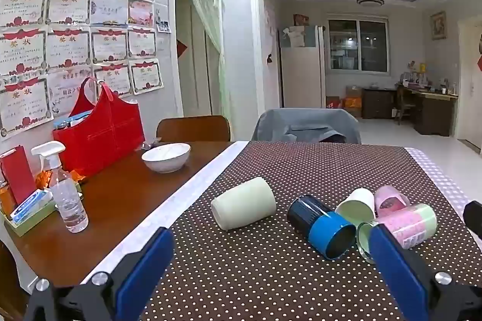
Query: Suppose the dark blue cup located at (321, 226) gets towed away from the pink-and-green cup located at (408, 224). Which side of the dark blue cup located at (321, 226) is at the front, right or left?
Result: left
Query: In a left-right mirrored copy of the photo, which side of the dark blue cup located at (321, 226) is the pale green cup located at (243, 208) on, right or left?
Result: right
